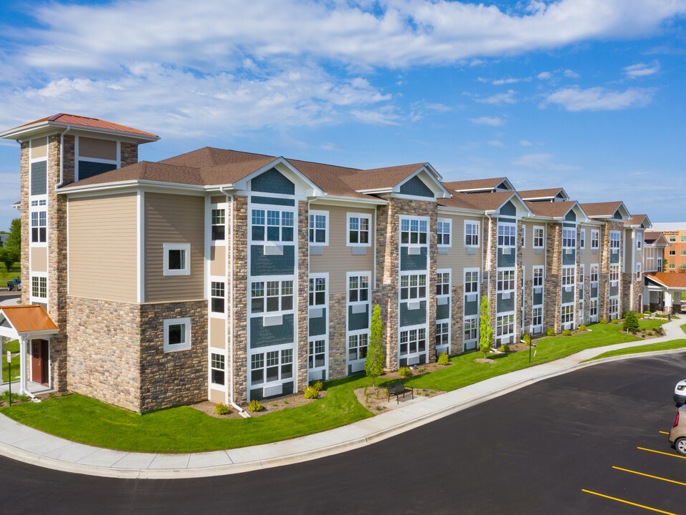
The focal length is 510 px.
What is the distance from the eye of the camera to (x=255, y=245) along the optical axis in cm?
2380

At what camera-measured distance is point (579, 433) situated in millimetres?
21180

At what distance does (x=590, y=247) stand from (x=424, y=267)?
26069 millimetres

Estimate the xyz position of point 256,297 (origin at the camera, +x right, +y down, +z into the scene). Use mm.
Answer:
(-4097, 1909, 23986)

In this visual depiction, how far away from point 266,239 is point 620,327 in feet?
128

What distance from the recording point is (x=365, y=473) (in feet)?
56.4

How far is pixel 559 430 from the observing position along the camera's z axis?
2153 cm

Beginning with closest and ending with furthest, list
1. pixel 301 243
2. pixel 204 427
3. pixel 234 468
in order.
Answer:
pixel 234 468 → pixel 204 427 → pixel 301 243

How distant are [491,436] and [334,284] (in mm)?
11590

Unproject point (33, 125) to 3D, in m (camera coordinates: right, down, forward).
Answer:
(-15.41, -6.56, 25.42)

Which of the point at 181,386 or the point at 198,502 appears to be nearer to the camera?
the point at 198,502

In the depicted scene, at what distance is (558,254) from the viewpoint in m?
44.6

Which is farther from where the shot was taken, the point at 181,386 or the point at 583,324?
the point at 583,324

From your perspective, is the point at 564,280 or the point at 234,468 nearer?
the point at 234,468

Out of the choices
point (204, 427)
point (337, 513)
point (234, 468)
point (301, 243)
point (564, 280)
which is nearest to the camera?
point (337, 513)

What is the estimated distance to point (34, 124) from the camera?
83.2ft

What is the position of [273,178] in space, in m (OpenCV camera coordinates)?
(-3.33, -3.78, 24.29)

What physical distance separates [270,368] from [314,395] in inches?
99.8

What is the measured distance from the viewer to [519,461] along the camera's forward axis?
18203 millimetres

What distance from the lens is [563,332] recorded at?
4502 cm

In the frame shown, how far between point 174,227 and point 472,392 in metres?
17.4

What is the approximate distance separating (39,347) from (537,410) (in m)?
25.5

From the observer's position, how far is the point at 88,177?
85.2ft
